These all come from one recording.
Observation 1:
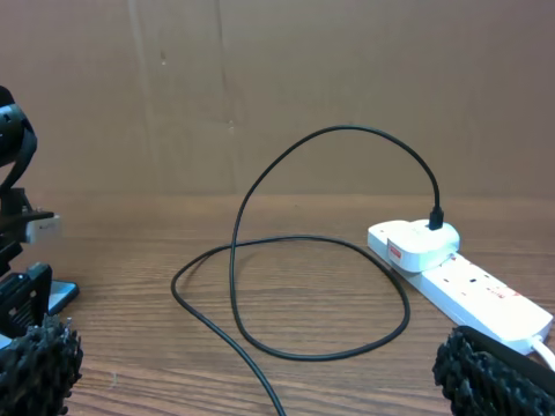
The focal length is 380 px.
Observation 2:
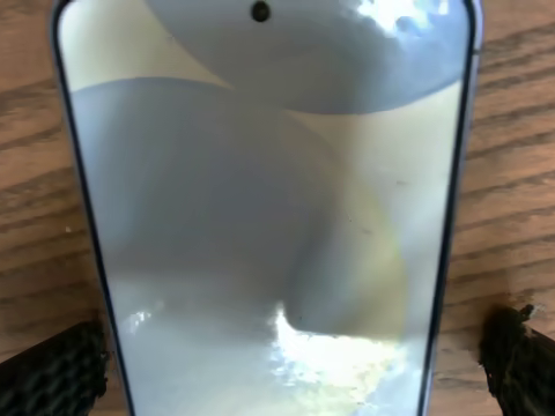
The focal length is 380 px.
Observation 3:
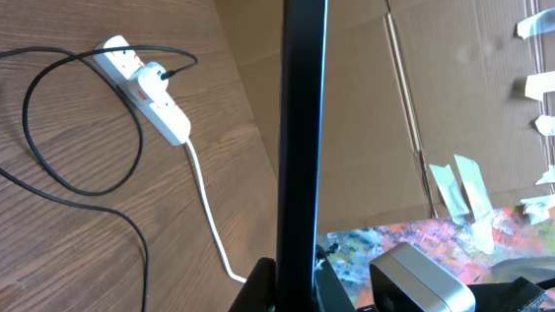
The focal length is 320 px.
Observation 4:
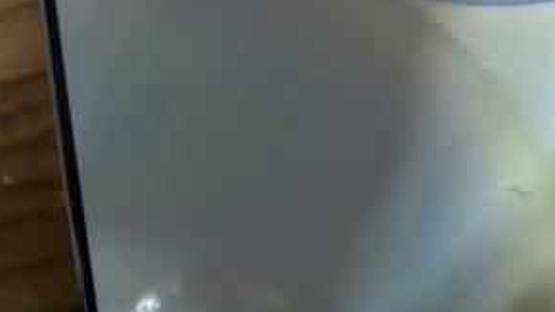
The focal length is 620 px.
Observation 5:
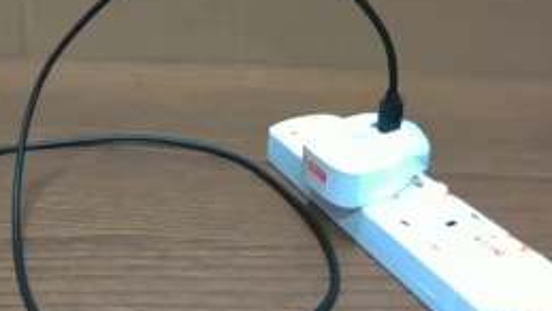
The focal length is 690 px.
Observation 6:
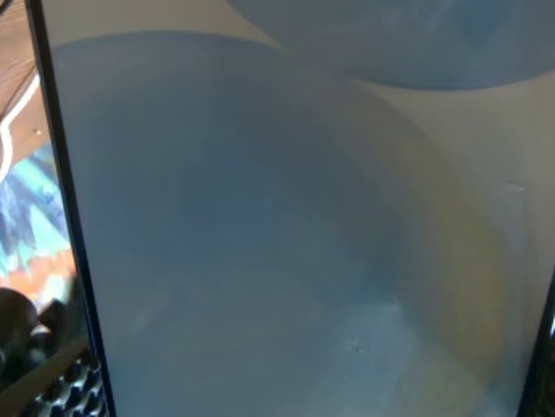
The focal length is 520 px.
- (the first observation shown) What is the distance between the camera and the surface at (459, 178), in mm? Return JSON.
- {"answer_mm": 591}
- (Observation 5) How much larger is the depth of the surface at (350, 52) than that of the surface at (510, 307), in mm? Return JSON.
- {"answer_mm": 288}
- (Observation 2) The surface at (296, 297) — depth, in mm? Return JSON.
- {"answer_mm": 83}
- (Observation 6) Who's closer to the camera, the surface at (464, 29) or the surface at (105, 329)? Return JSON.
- {"answer": "surface at (464, 29)"}
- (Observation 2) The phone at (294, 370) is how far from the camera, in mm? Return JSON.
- {"answer_mm": 90}
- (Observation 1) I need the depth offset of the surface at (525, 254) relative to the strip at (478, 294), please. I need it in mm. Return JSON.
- {"answer_mm": 98}
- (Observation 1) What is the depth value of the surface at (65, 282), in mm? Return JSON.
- {"answer_mm": 424}
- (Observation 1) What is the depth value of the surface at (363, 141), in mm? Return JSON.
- {"answer_mm": 591}
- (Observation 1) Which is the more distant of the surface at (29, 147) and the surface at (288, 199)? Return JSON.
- {"answer": "surface at (288, 199)"}
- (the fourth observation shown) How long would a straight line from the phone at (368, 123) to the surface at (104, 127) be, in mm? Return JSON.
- {"answer_mm": 32}
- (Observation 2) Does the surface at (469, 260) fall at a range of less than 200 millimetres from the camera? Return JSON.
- {"answer": true}
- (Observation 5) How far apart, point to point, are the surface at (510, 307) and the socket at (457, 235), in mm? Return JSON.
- {"answer_mm": 54}
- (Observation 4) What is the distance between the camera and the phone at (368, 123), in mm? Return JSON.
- {"answer_mm": 74}
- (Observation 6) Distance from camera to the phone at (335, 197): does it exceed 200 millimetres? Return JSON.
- {"answer": false}
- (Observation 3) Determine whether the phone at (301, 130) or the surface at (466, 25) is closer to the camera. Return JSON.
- {"answer": "phone at (301, 130)"}
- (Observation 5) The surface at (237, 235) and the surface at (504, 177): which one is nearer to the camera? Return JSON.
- {"answer": "surface at (237, 235)"}
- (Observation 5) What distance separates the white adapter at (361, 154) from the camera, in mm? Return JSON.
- {"answer_mm": 404}
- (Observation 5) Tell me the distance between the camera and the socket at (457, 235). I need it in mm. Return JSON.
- {"answer_mm": 397}
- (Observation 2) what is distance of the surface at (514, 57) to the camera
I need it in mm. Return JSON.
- {"answer_mm": 73}
